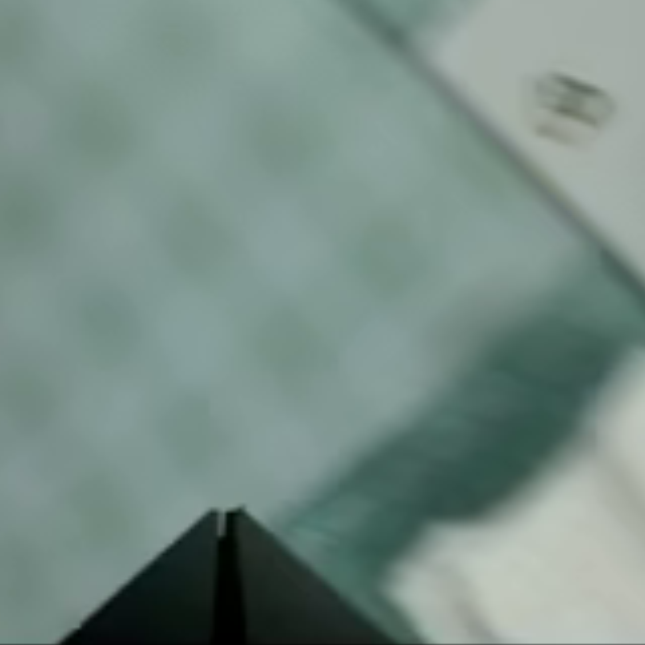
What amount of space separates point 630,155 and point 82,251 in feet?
0.986

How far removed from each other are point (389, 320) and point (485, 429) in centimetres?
7.6

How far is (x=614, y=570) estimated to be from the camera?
0.461 metres

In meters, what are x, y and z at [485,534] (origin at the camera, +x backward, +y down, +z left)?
(-0.468, 0.105, -0.080)

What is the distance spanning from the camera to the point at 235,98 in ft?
1.752

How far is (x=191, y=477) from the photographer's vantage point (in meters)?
0.525

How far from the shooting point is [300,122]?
0.526 meters

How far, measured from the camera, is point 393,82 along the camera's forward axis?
1.694ft

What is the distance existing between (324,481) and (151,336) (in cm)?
13.1

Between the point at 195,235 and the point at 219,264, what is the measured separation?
0.022 metres

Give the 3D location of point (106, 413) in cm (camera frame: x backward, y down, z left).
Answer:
(-53.7, 5.4, 12.8)

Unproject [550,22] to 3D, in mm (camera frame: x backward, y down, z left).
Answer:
(-486, -150, -112)

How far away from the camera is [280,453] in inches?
20.26

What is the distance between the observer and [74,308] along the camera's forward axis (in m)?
0.541

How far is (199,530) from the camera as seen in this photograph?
180mm

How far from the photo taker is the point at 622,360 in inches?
18.96

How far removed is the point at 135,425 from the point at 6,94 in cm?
22.3

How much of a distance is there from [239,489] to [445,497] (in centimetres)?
11.4
